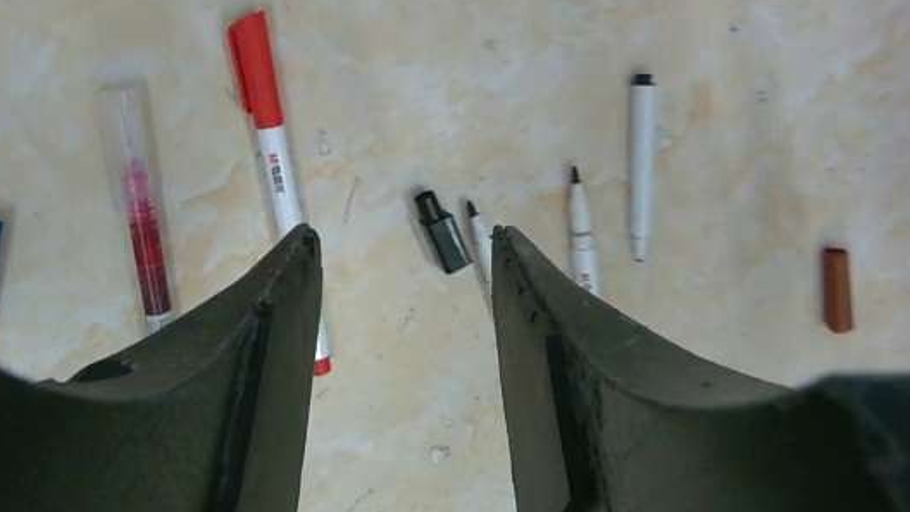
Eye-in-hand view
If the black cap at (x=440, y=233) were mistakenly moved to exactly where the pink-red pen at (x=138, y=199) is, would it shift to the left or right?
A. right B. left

B

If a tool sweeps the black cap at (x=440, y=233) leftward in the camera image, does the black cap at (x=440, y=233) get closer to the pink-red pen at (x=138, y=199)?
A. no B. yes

B

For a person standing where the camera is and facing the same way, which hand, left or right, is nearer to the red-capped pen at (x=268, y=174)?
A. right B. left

B

